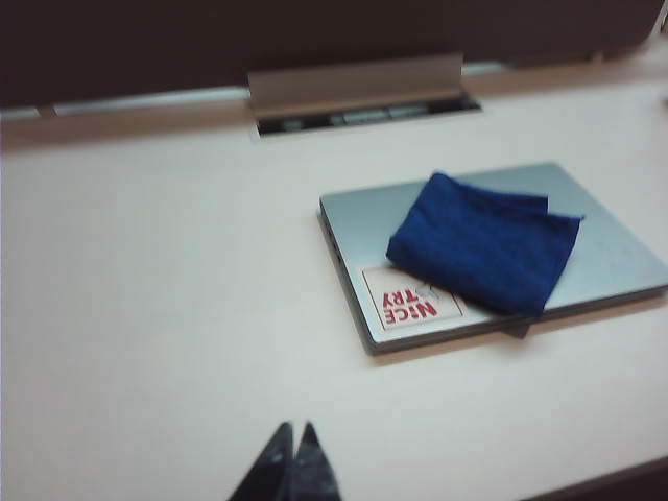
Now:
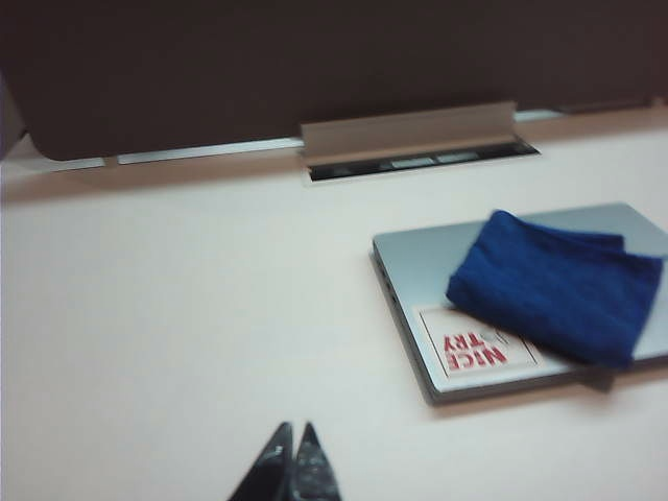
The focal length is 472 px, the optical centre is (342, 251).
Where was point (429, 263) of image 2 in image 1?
[373, 223]
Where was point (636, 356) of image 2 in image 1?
[548, 307]
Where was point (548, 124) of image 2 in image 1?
[494, 79]
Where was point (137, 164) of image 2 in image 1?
[76, 114]
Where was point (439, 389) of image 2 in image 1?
[377, 341]
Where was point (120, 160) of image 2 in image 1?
[57, 111]
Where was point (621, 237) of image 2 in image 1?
[545, 198]
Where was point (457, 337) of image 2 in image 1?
[395, 294]
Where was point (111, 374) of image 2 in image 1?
[65, 335]
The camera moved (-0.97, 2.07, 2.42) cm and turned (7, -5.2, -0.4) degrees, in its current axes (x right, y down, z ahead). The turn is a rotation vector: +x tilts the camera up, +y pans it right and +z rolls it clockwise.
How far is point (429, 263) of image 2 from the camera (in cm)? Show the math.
In image 1: (373, 223)
Lens distortion: small
With the camera's turn undone = (373, 223) rotated by (-7, 5.2, 0.4) degrees = (416, 281)
Parallax in y = 281 - 263 = 18 px
Pixels from centre = 281 - 251 = 30 px
Depth = (focal length * move down - pixels from centre * move ahead) / parallax = (472 * 2.07 - 30 * 2.42) / 18 = (977.04 - 72.6) / 18 = 904.44 / 18 = 50.2 cm
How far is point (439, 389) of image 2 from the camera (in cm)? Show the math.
In image 1: (377, 341)
Lens distortion: small
With the camera's turn undone = (377, 341) rotated by (-7, 5.2, 0.4) degrees = (421, 404)
Parallax in x = 421 - 439 = -18 px
Pixels from centre = 421 - 342 = 79 px
Depth = (focal length * move right - pixels from centre * move ahead) / parallax = (472 * (-0.97) - 79 * 2.42) / (-18) = (-457.84 - 191.18) / (-18) = -649.02 / (-18) = 36.1 cm
